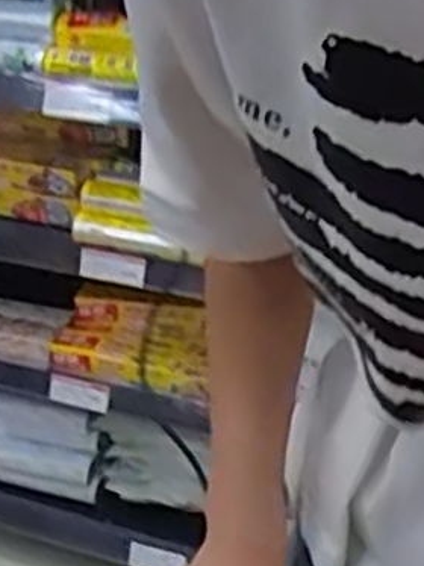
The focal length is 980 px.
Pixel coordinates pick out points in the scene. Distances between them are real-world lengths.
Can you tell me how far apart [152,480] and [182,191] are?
124.8 cm

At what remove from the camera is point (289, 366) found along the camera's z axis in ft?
1.829

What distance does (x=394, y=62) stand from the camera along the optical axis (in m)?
0.287

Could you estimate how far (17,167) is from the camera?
139.3 cm

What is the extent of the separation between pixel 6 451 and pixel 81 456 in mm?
135

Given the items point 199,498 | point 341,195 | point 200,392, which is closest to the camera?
point 341,195

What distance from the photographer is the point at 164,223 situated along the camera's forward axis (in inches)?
18.37

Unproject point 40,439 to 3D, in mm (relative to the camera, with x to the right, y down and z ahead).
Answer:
(-292, 266, 1658)

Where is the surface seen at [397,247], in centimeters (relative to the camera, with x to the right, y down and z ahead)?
(5.9, -1.2, 32.4)

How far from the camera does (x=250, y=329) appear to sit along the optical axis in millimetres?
556

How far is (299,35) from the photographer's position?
0.963ft

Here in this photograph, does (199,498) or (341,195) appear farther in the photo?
(199,498)

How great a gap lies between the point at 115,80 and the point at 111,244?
223 mm

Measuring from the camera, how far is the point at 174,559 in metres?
1.617

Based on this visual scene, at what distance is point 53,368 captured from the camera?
4.825 ft

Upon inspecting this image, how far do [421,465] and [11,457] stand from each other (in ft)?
4.241

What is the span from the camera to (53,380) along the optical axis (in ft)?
4.783

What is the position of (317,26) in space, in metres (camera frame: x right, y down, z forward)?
(0.031, -0.075, 0.288)

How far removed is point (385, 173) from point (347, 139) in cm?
1.6

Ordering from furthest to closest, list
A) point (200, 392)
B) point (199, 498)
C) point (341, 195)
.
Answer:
point (199, 498)
point (200, 392)
point (341, 195)

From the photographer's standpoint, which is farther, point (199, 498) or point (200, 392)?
point (199, 498)

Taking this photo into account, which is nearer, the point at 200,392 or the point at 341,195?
the point at 341,195

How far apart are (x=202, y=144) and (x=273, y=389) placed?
19.1cm
